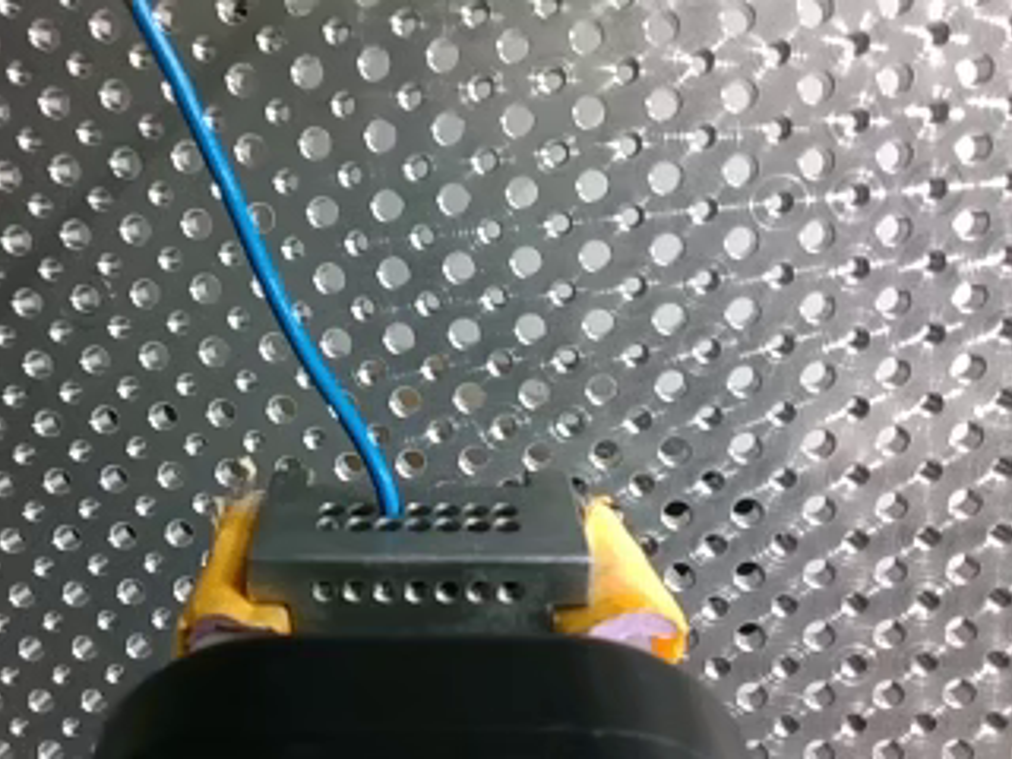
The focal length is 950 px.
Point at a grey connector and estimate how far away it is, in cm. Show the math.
Location: (415, 532)
Edges: (248, 552), (586, 556)
Span in the image = √((586 − 248)² + (556 − 552)²) = 338 px
Actual span ≈ 4.4 cm
Depth = focal length × actual span / span in the image = 950 × 4.4 / 338 = 12.4 cm
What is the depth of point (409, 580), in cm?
12.1
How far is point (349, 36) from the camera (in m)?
0.276
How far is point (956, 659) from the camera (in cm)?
28.8
